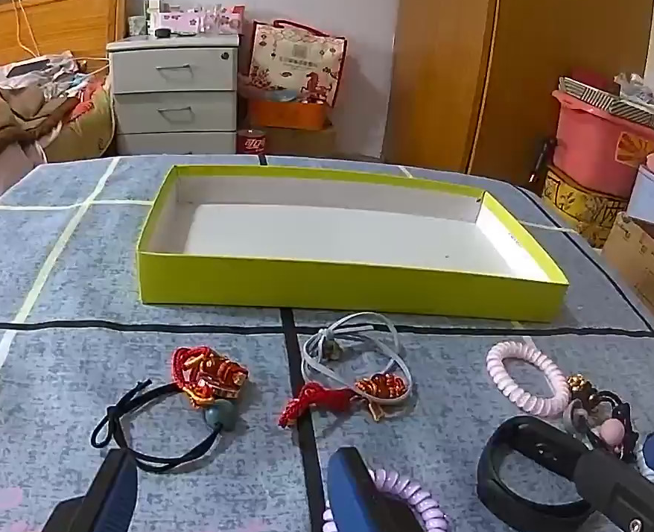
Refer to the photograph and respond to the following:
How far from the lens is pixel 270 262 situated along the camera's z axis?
24.1 centimetres

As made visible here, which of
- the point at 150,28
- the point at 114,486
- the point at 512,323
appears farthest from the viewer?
the point at 150,28

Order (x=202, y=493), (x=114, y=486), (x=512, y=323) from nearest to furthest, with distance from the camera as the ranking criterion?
(x=114, y=486) < (x=202, y=493) < (x=512, y=323)

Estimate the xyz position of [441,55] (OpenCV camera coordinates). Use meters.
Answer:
(0.369, -0.639, 1.264)

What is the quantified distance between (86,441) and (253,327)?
10.7 centimetres

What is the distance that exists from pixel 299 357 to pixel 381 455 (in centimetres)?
6.8

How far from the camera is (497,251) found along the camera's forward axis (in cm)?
37.0

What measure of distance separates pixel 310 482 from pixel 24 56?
74.90 inches

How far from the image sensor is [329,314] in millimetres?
261

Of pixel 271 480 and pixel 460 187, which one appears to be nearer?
pixel 271 480

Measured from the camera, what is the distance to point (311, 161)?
486mm

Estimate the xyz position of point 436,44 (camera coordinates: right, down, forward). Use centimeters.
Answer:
(36.6, -68.9, 128.4)

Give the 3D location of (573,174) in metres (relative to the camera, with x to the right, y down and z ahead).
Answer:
(0.639, -0.251, 1.041)

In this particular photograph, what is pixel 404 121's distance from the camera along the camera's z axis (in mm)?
1629

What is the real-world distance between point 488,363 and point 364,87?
175.5 cm

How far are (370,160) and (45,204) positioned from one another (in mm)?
1718

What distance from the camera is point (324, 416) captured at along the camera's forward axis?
0.197 meters

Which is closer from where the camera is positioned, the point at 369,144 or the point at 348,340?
the point at 348,340

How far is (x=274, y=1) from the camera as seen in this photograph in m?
1.577

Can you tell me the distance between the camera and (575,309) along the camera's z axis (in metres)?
0.315

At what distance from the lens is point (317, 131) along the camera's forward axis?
165.9 cm

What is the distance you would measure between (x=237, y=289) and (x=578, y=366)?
0.218m

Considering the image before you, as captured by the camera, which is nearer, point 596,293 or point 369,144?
point 596,293
